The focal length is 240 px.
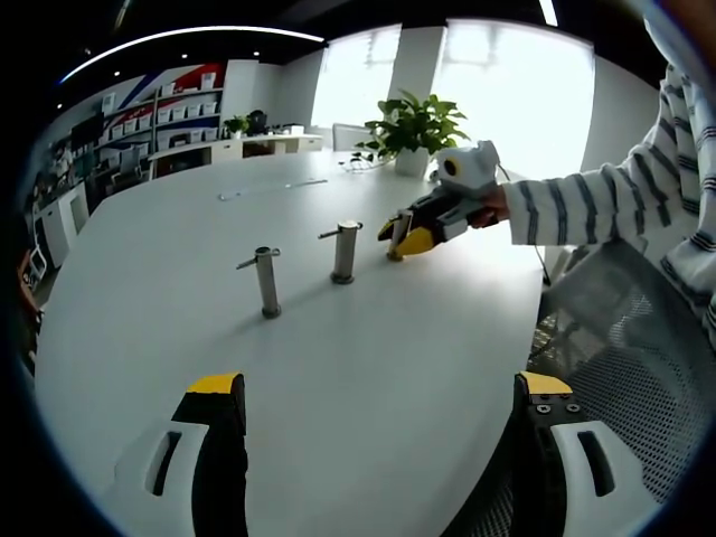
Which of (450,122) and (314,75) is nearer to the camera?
(450,122)

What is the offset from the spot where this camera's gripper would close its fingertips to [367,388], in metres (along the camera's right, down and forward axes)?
(-0.010, 0.024, 0.042)

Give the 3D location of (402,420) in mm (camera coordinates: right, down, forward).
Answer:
(18, 99, 140)

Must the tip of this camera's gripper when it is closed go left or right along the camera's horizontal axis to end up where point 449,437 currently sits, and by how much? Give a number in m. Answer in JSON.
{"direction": "right", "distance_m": 0.047}

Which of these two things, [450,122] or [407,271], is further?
[450,122]

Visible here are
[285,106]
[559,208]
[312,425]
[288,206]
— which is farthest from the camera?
[285,106]

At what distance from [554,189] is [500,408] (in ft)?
0.94

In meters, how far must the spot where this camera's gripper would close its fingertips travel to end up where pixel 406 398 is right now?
0.05

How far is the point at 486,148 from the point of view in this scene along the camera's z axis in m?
0.25

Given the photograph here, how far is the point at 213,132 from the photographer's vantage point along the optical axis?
3.16 m

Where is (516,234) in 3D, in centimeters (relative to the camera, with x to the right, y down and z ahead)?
(20.0, -5.7, 29.6)

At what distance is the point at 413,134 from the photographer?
74.4 cm

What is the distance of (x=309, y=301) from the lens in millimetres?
222

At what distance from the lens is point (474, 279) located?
308 millimetres

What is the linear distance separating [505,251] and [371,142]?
2.034ft

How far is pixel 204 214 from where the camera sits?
34.7 cm

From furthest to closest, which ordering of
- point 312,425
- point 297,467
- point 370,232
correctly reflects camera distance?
point 370,232, point 312,425, point 297,467

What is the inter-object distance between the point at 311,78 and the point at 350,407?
4.85m

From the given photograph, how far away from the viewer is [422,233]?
0.28 meters

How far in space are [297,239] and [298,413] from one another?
0.24m

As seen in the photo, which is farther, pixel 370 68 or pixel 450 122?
pixel 370 68

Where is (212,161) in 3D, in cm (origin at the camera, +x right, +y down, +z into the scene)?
(-183.0, -125.2, 196.7)

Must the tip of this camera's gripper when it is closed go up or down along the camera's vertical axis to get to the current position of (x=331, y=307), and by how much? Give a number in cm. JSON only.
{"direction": "up", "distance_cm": 2.7}

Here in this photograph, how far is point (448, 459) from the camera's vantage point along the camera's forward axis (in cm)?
11.6

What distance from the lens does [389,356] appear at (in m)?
0.18

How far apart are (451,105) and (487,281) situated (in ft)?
2.42

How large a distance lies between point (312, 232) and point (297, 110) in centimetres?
472.8
